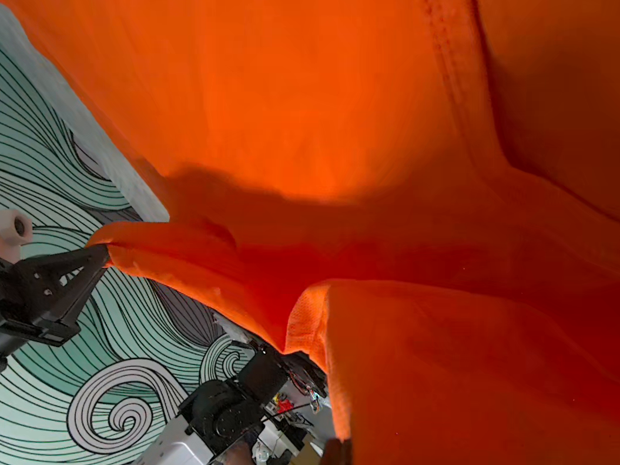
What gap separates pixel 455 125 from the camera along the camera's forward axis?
0.400 feet

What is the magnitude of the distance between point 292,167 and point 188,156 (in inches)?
4.88

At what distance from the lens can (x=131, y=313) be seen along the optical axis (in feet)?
2.57

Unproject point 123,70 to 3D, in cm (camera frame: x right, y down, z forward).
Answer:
(-12.7, -10.5, 28.6)

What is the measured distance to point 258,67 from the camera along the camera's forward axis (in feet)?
0.57

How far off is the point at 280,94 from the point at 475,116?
0.09m

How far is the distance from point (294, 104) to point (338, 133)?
25 millimetres

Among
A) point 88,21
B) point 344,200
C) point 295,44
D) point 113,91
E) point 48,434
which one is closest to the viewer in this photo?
point 295,44

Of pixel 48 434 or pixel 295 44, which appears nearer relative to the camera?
pixel 295 44

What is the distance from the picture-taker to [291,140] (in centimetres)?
19.2

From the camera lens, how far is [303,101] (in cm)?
16.8

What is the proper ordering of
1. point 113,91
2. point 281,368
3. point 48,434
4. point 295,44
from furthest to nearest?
point 48,434 → point 281,368 → point 113,91 → point 295,44

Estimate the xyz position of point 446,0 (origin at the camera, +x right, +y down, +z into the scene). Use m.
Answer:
(0.036, -0.056, 0.100)

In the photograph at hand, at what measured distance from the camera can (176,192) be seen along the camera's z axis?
0.37 meters

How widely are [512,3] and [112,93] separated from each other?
324mm

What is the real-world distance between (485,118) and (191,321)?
819 millimetres

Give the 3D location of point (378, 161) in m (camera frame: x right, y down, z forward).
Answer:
(0.029, -0.027, 0.157)

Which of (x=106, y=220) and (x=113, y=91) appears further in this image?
(x=106, y=220)

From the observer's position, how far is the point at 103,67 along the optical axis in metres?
0.31

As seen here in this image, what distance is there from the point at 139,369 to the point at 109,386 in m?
0.06

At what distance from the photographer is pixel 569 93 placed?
0.307 feet

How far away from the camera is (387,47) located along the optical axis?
12.2cm

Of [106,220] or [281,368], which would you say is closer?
[281,368]
